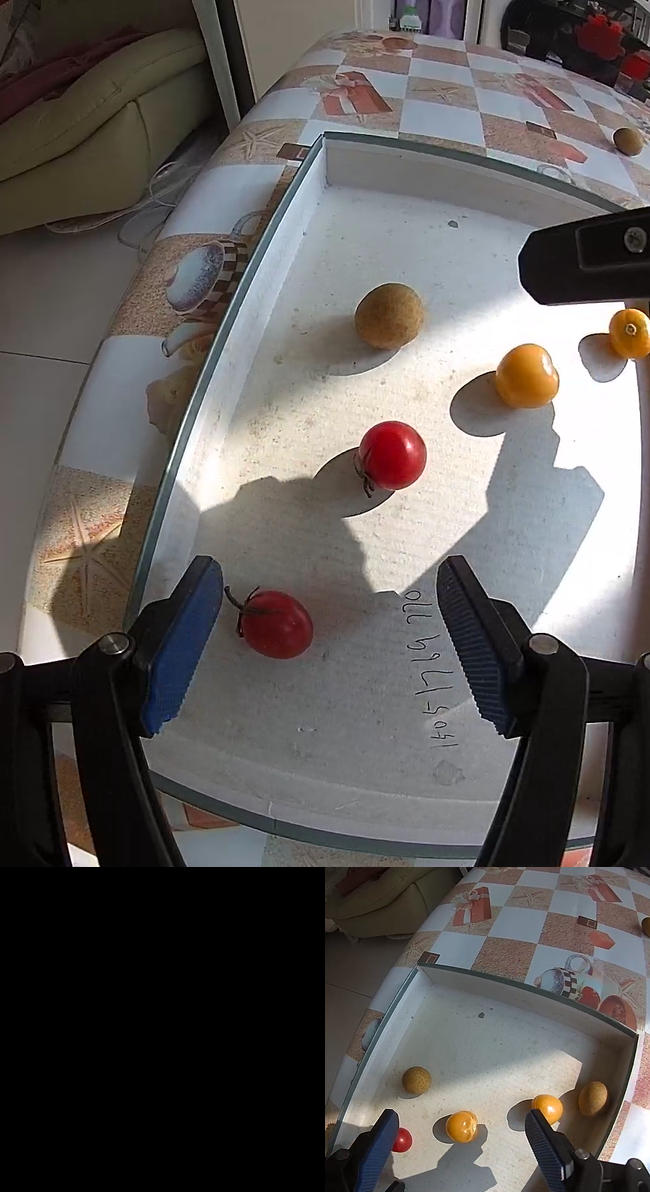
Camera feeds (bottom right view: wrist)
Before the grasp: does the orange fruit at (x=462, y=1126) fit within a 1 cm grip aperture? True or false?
False.
